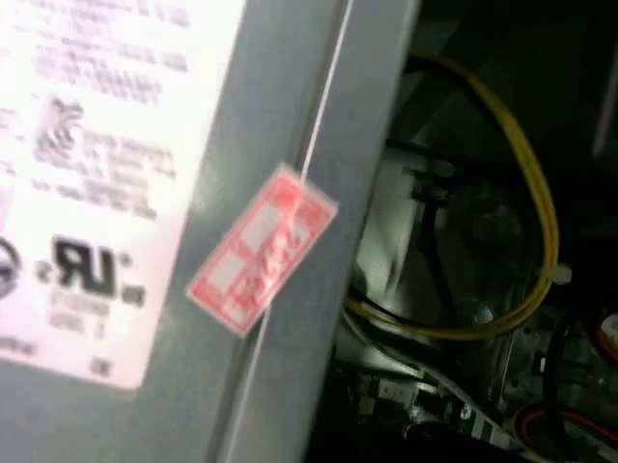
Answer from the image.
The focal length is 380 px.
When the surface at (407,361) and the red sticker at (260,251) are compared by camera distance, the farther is the surface at (407,361).
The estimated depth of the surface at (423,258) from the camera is 19.0 cm.
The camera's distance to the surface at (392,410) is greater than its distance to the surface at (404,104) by 2.5 cm.
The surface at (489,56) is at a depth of 9.8 cm.
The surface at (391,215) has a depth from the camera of 19.1 cm.
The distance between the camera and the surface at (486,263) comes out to 19.1 cm.
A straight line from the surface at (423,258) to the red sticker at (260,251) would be 16.6 cm long.
